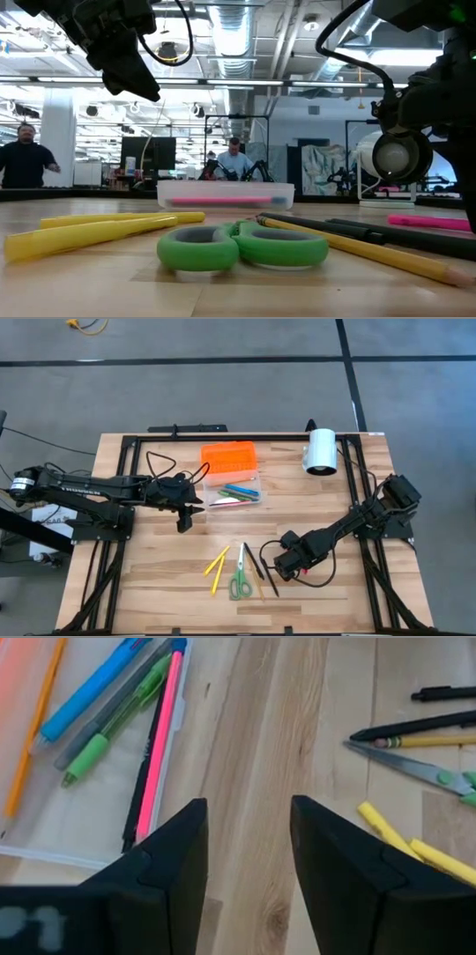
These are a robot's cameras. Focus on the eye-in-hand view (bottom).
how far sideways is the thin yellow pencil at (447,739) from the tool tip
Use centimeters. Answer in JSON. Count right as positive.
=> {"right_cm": 17.5}
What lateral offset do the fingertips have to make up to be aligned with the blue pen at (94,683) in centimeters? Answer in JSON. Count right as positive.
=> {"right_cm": -10.5}
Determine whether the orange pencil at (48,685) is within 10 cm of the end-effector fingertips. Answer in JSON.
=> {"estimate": false}
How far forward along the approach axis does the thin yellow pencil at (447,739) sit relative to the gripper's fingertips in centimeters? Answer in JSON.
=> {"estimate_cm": 19.8}
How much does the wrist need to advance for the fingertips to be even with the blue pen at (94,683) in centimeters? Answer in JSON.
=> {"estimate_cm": 18.9}
